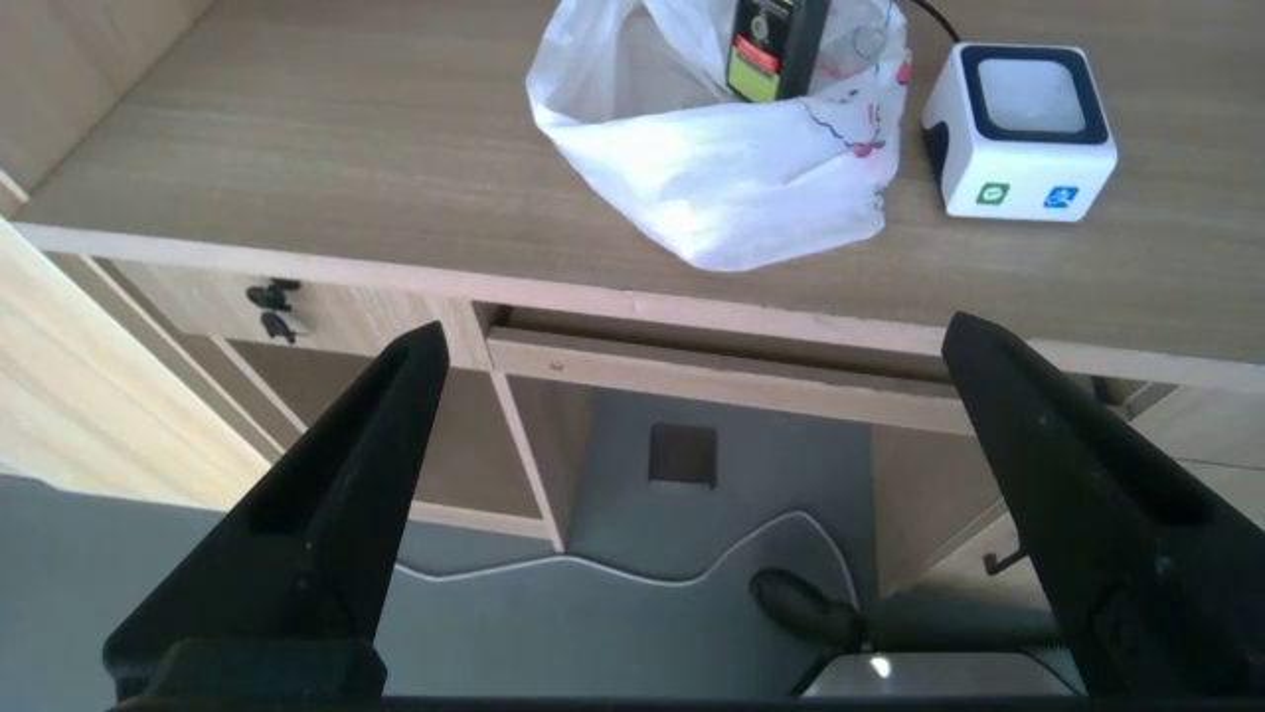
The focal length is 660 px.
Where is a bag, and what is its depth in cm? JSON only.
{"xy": [714, 137], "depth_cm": 36.9}
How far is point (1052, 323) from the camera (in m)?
0.411
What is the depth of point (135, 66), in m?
0.529
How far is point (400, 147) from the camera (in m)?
0.490
